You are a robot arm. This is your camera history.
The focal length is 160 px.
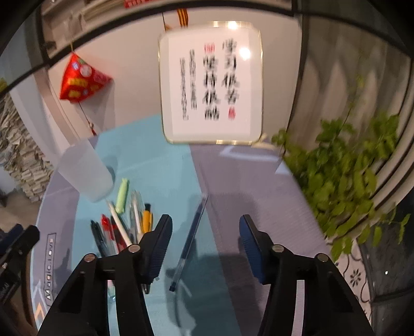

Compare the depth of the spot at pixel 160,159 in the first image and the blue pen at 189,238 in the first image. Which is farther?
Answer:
the spot at pixel 160,159 in the first image
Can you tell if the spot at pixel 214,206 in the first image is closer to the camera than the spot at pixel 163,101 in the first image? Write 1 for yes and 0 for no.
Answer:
1
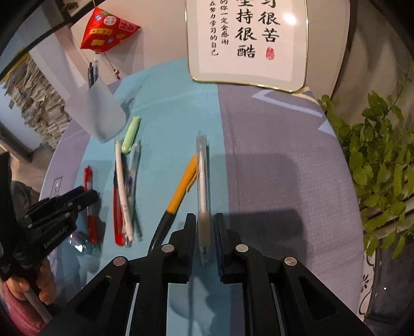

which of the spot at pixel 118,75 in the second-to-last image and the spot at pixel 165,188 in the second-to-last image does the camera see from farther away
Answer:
the spot at pixel 118,75 in the second-to-last image
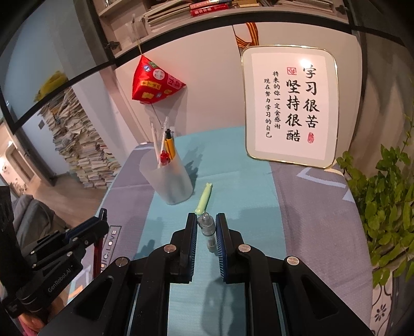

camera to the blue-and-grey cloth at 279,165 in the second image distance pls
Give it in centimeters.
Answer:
15.2 centimetres
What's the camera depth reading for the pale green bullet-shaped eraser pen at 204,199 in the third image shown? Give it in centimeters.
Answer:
28.2 centimetres
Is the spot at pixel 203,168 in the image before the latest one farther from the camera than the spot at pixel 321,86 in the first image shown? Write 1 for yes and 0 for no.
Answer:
0
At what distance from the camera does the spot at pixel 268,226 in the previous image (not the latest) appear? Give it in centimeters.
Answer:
12.9 centimetres
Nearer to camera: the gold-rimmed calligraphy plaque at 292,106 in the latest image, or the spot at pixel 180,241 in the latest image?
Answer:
the spot at pixel 180,241 in the latest image
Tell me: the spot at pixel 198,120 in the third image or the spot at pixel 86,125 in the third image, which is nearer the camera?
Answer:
the spot at pixel 198,120 in the third image
